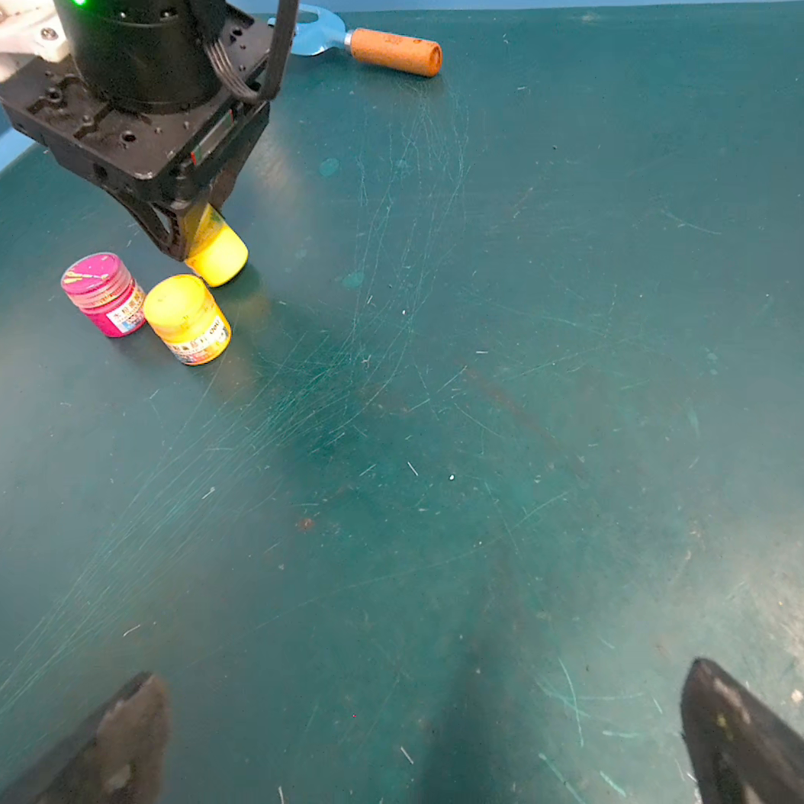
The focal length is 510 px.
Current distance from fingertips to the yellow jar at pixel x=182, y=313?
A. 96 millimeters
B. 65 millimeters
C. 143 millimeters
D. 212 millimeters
D. 212 millimeters

